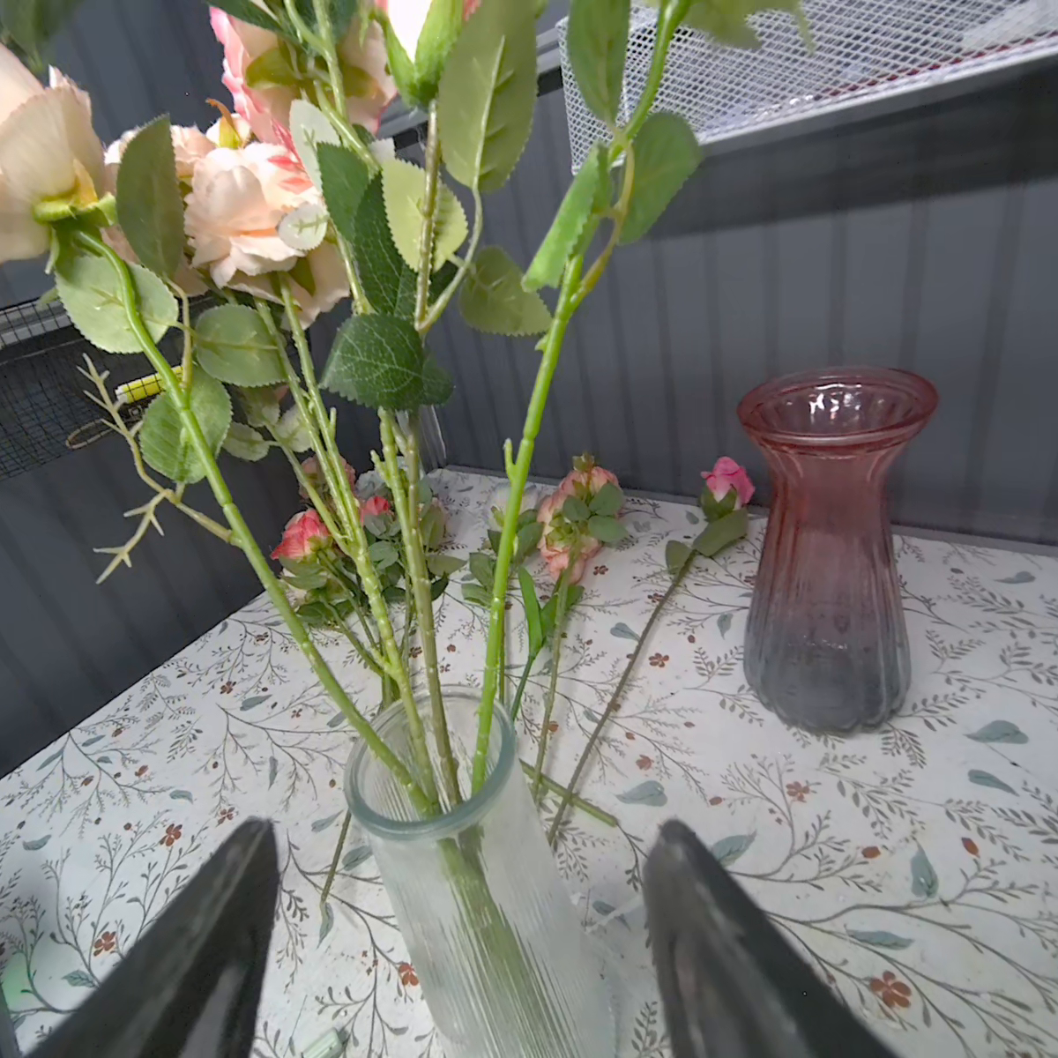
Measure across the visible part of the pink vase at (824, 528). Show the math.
Actual size ~ 22.3 cm
Endpoints: (805, 726), (841, 368)
Size in pixels = sqrt((841 - 805)**2 + (726 - 368)**2) = 360 px
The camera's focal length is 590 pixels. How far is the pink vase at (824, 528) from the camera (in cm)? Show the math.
Distance = focal length * actual size / size in pixels = 590 * 22.3 / 360 = 36.5 cm
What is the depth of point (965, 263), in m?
0.475
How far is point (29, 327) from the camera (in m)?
0.598
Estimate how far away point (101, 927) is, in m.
0.430
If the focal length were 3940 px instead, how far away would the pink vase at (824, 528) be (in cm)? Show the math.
Distance = focal length * actual size / size in pixels = 3940 * 22.3 / 360 = 244.1 cm
